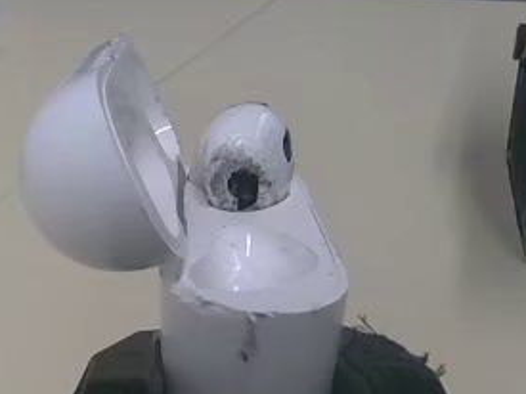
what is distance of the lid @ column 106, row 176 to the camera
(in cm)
about 7.4cm
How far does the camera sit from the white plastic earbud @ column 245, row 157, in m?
about 0.079m
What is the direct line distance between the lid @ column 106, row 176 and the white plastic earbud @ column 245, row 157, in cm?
about 1.5cm
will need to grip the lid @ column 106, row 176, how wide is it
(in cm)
about 1.8cm
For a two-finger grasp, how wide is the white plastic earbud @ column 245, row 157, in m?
about 0.010m
